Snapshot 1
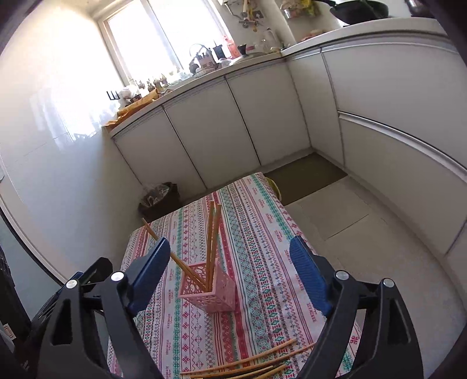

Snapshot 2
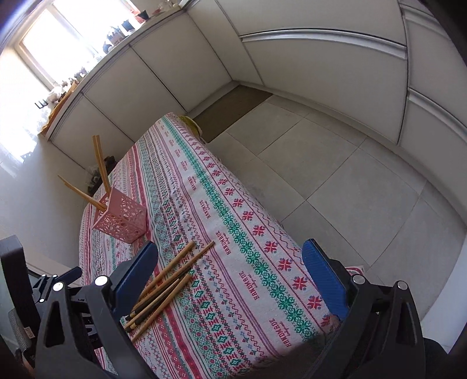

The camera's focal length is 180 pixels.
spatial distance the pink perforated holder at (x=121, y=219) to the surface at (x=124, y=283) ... 10.6 inches.
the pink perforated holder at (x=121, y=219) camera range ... 11.4 inches.
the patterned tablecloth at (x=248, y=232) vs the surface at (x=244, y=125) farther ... The surface at (x=244, y=125).
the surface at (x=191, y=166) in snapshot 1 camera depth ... 44.0 inches.
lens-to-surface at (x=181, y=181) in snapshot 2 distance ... 13.8 inches.
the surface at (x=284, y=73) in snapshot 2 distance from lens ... 24.3 inches.
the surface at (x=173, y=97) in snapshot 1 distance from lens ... 34.9 inches.
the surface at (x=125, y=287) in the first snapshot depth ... 2.7 inches.
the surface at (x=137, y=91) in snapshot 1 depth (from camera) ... 49.5 inches.
